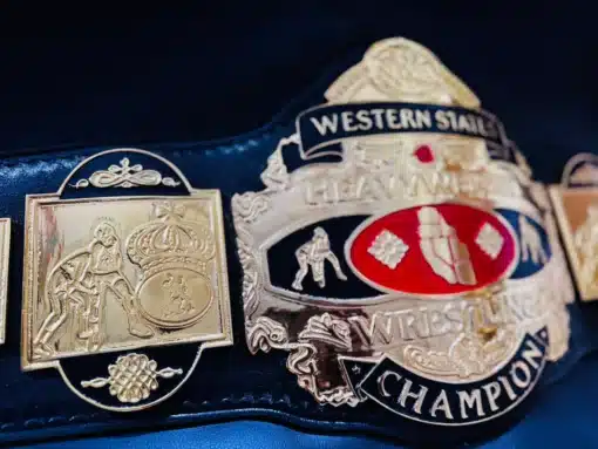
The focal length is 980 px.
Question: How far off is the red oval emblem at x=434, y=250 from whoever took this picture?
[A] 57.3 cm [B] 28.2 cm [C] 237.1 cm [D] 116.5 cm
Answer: [A]

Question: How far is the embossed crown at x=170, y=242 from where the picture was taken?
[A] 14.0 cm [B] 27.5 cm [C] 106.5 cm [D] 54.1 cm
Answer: [D]

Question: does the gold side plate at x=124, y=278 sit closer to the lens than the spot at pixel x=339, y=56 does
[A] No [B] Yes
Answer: [B]

